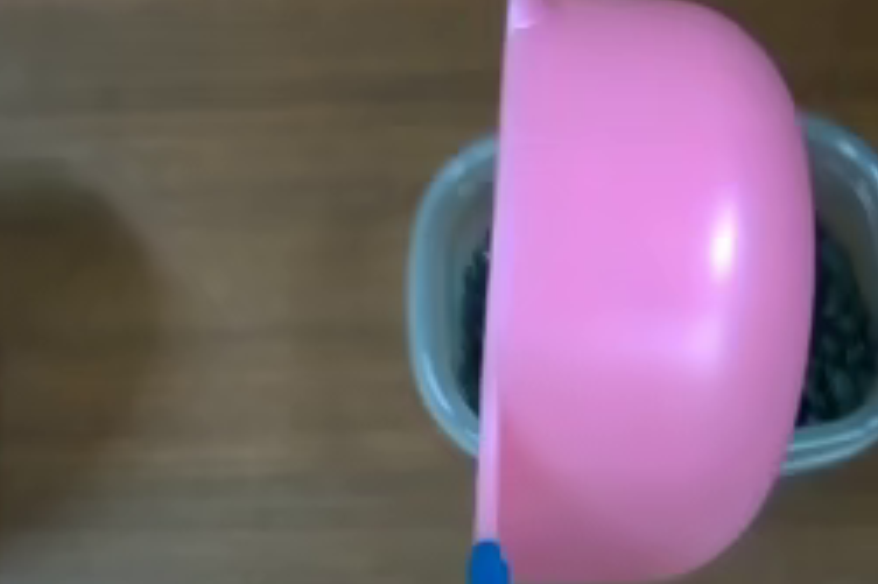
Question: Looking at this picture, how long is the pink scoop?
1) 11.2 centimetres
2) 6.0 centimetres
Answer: 2) 6.0 centimetres

